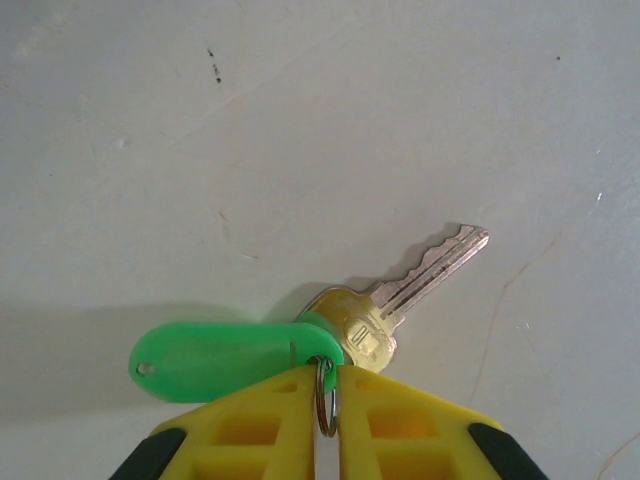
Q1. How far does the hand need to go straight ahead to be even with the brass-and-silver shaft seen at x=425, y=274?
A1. For the fingertips to be even with the brass-and-silver shaft seen at x=425, y=274, the arm must advance 1.4 cm.

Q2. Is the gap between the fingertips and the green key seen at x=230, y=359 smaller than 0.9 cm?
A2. No

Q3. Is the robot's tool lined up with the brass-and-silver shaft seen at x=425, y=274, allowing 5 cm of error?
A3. Yes

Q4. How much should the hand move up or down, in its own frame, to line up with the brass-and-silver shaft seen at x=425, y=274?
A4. The up/down offset of the brass-and-silver shaft seen at x=425, y=274 from the tool axis, in the end effector's frame, is 2.3 cm up.

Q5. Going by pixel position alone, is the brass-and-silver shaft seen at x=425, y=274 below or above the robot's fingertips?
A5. In the image, the brass-and-silver shaft seen at x=425, y=274 is above the robot's fingertips.

